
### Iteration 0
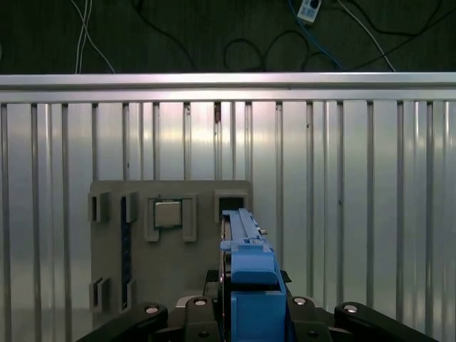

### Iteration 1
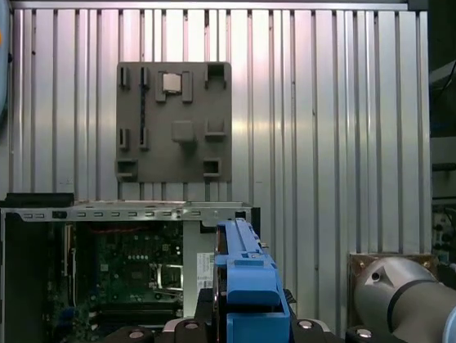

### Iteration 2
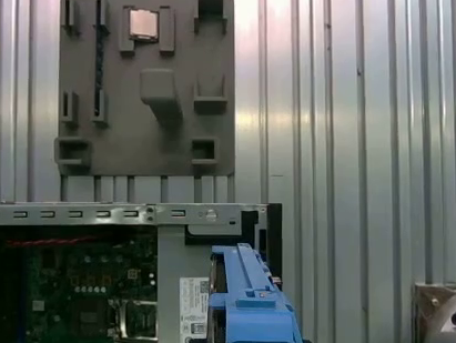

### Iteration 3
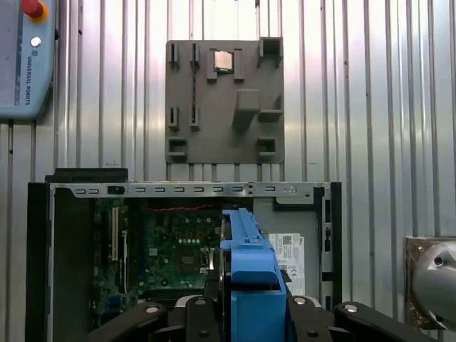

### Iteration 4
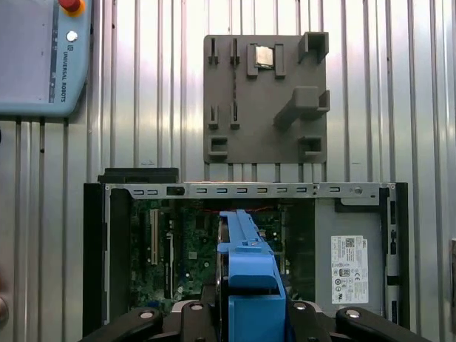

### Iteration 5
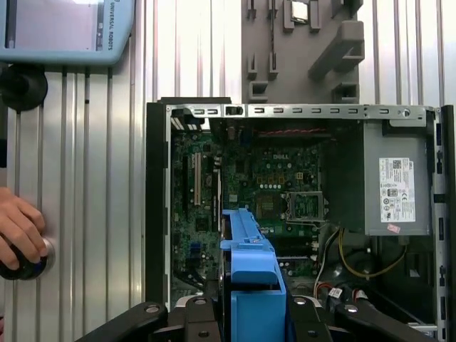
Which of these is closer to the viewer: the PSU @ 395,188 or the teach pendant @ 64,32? the PSU
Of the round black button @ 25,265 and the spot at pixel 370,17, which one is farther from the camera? the spot at pixel 370,17
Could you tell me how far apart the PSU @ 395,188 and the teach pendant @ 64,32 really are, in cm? 55.6cm
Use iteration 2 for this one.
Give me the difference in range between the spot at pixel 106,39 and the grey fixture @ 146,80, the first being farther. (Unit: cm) 14.1cm
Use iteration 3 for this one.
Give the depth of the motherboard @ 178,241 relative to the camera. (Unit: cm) 47.4cm
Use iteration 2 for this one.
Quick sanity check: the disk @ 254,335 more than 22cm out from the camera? nope
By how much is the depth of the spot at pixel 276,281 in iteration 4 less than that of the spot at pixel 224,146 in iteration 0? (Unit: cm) 25.4cm
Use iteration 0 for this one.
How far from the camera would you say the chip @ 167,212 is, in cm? 35.1cm
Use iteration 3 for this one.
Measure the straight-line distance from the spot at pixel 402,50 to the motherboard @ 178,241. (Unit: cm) 52.9cm
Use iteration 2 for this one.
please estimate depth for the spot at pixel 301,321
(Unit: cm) 52.0cm
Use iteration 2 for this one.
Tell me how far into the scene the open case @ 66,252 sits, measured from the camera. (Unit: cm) 49.6cm
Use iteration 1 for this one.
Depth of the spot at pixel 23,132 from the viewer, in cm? 58.4cm
